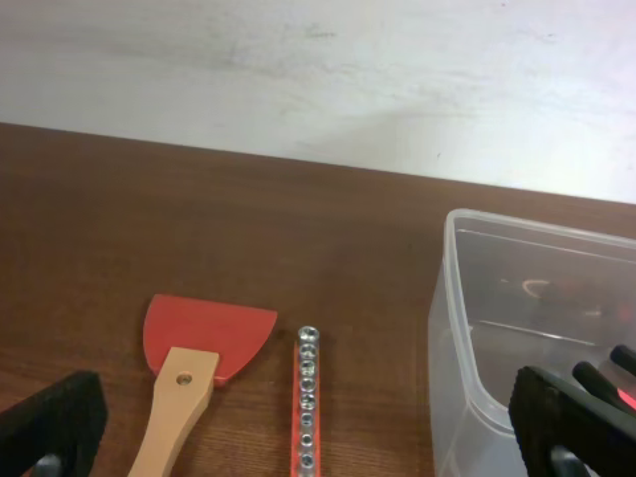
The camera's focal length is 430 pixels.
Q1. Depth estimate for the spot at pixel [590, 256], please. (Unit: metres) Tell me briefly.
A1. 0.329 m.

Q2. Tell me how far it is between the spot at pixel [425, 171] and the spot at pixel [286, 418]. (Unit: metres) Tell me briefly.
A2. About 0.444 m.

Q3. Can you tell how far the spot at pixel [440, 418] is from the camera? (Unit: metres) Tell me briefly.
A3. 0.271 m or so.

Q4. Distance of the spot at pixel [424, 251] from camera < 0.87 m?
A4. Yes

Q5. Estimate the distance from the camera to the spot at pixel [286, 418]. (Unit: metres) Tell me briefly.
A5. The depth is 0.275 m.

